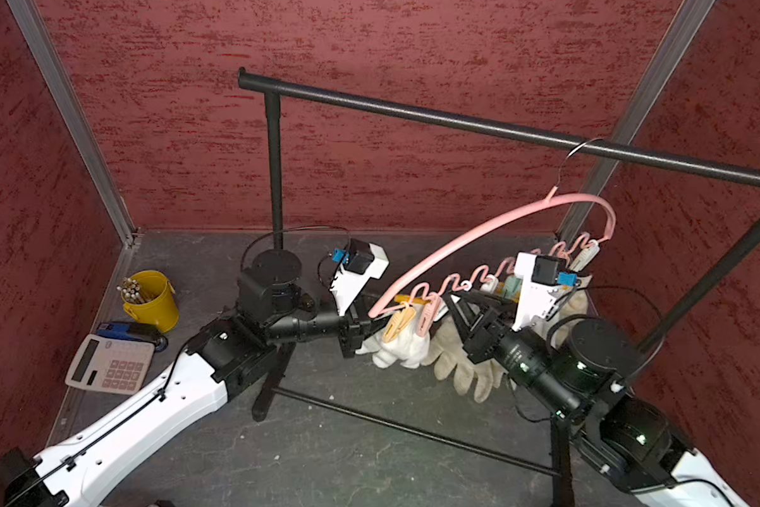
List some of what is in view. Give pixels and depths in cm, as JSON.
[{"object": "yellow cup", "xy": [150, 298], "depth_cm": 94.6}, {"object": "pink calculator", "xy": [118, 359], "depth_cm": 96.3}, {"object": "blue stapler", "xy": [145, 333], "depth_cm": 97.5}]
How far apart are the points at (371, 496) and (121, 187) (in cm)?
92.7
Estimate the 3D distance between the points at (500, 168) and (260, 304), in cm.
82.8
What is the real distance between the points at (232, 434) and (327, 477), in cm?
20.0
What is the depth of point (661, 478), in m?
0.435
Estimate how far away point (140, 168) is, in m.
1.109
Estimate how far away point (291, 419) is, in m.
0.910
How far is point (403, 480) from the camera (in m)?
0.837
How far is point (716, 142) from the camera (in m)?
0.793
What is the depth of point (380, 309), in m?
0.520
